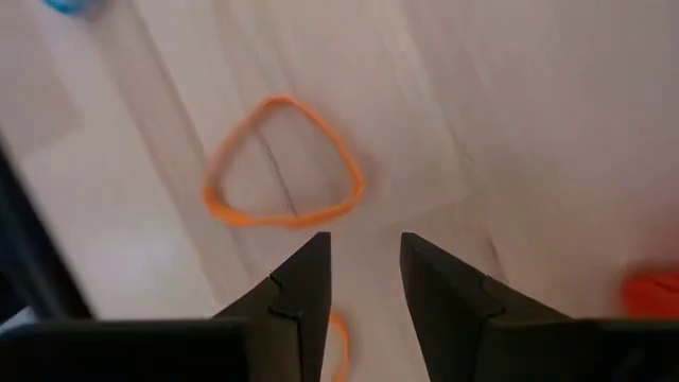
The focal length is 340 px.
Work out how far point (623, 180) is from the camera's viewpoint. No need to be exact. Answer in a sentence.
The camera sees point (623, 180) at a depth of 123 mm.
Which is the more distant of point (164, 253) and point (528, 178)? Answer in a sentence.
Of point (164, 253) and point (528, 178), the one farther from the camera is point (164, 253).
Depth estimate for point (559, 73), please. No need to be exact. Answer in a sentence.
The distance from the camera to point (559, 73) is 120 mm.
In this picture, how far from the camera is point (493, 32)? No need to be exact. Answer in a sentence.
The depth at point (493, 32) is 121 mm.
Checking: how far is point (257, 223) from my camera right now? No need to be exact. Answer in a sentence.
Point (257, 223) is at a depth of 148 mm.
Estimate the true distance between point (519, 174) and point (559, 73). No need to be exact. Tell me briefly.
Straight-line distance, point (519, 174) to point (559, 73): 37 mm.
